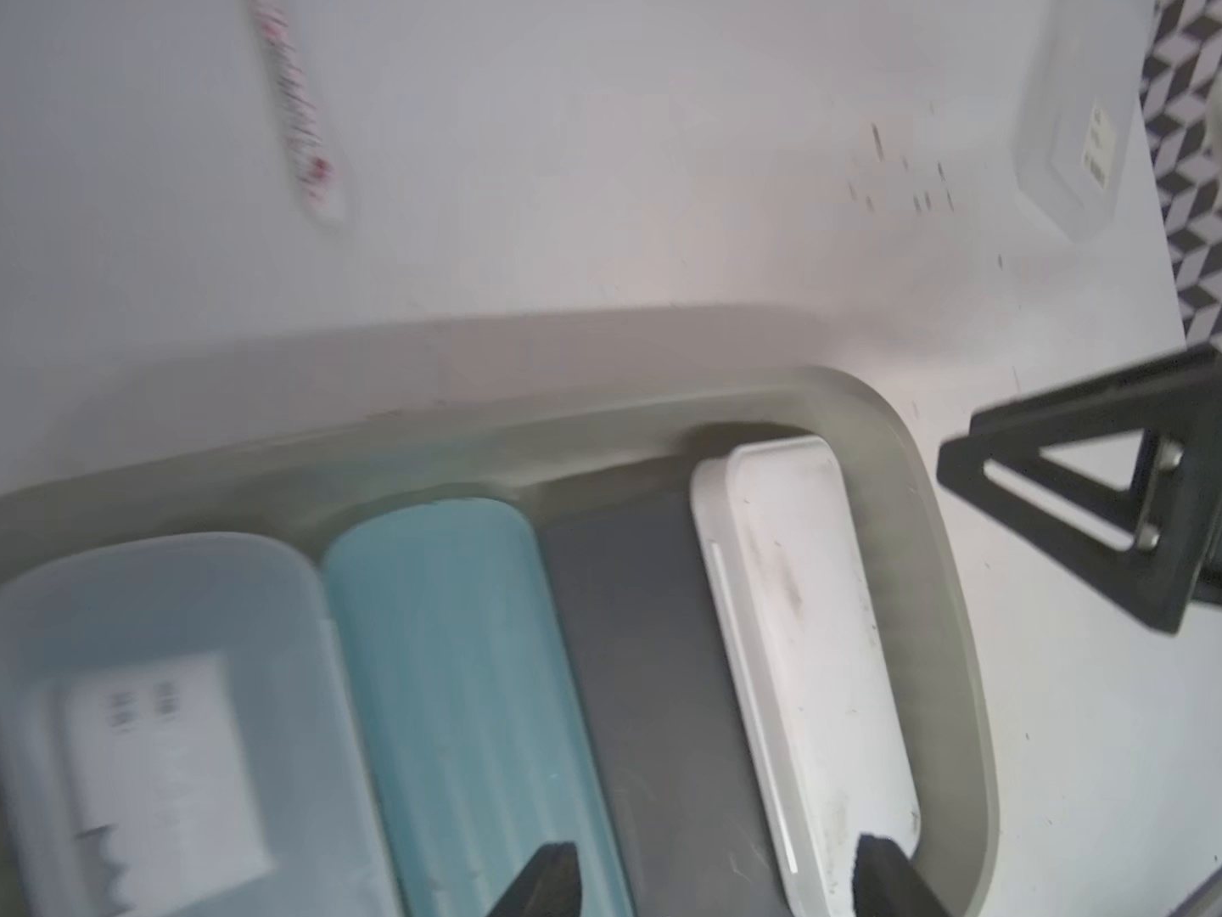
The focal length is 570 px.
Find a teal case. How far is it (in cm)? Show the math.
Pixel: (434, 574)
Edge pixels: (376, 793), (587, 740)
Size in pixels = √((587 - 376)² + (793 - 740)²) = 218 px
True size ≈ 7.8 cm
Distance from the camera = focal length × true size / size in pixels = 570 × 7.8 / 218 = 20.4 cm
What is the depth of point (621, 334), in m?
0.285
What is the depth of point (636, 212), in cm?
29.3
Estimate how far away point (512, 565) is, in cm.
23.0
